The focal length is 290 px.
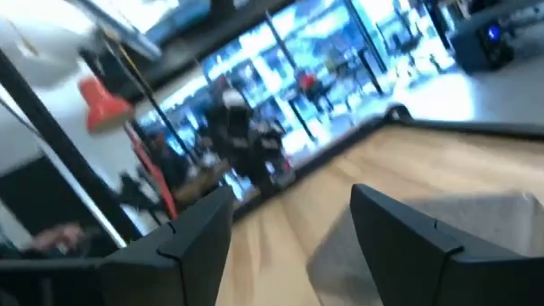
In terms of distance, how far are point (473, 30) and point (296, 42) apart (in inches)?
82.41

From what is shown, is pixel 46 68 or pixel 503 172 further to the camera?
pixel 46 68

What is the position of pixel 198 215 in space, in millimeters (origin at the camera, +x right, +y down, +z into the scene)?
(-20, 17, 78)

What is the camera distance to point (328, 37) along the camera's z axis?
408.5 centimetres

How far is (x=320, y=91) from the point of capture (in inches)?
164.15

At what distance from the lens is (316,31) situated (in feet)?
13.332

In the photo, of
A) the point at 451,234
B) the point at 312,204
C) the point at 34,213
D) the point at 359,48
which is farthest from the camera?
the point at 359,48

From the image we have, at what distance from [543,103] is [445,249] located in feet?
9.369

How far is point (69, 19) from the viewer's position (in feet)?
10.129

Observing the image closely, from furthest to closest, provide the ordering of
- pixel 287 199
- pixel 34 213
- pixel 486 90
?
1. pixel 486 90
2. pixel 34 213
3. pixel 287 199

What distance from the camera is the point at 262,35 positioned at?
4.031 metres

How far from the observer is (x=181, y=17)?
3895 mm

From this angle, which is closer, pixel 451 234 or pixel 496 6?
pixel 451 234

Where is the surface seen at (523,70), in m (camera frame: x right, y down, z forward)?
(2.418, -0.790, 2.742)

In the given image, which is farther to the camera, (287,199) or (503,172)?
(287,199)

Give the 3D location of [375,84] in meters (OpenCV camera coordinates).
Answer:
(1.505, -1.004, 4.198)

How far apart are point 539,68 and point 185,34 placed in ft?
12.956

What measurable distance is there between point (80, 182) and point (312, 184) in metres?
0.549

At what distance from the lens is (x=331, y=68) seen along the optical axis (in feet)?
13.616

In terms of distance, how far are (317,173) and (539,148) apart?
1.498ft

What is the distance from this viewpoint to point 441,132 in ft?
1.916

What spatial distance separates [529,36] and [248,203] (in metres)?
4.032

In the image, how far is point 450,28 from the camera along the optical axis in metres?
3.531
